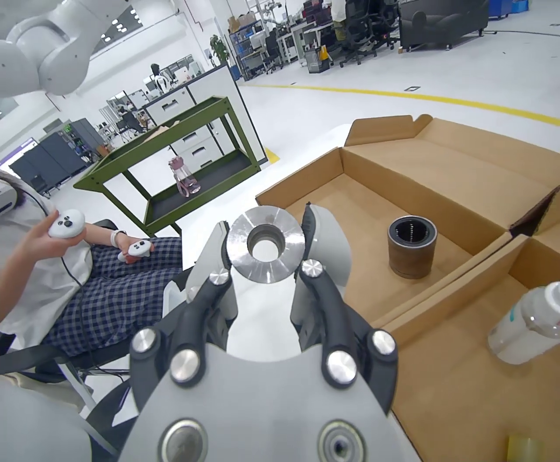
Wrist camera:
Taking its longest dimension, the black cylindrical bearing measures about 0.084m.
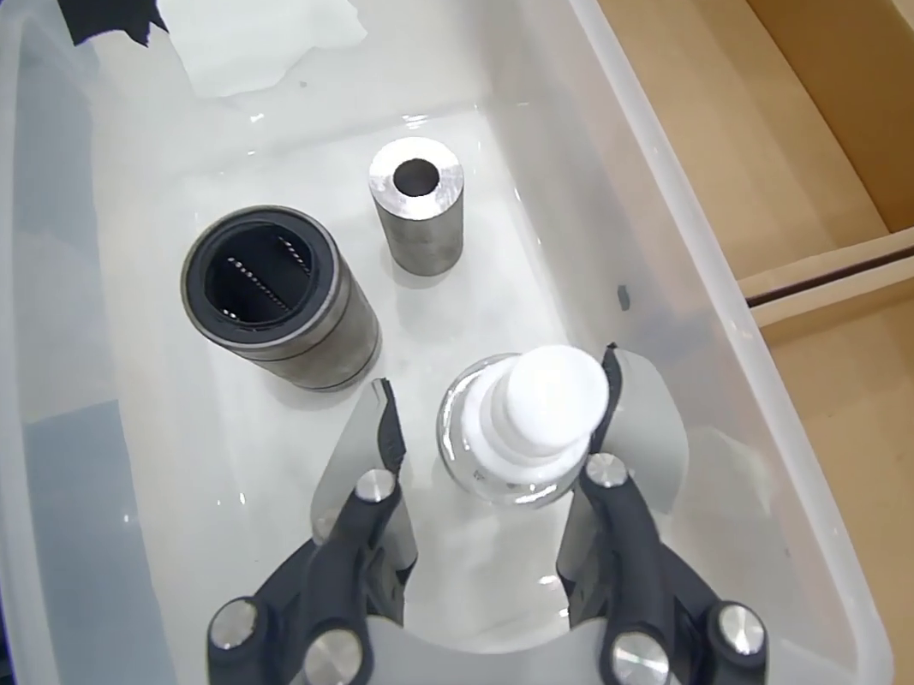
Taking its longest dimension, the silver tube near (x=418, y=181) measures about 0.059m.
